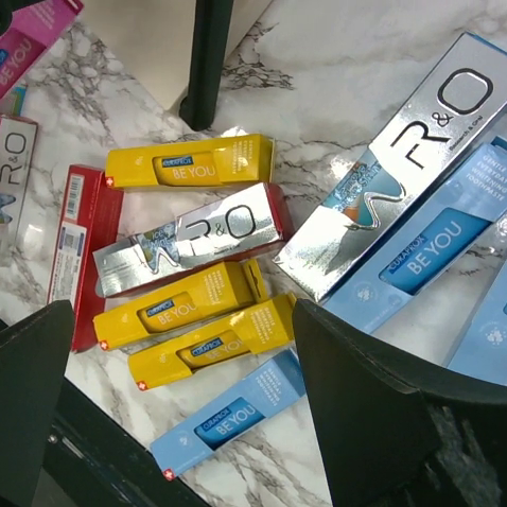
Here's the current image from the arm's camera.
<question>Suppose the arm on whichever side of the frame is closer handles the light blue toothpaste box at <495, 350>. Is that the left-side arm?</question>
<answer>no</answer>
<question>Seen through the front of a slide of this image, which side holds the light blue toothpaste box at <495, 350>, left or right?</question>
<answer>right</answer>
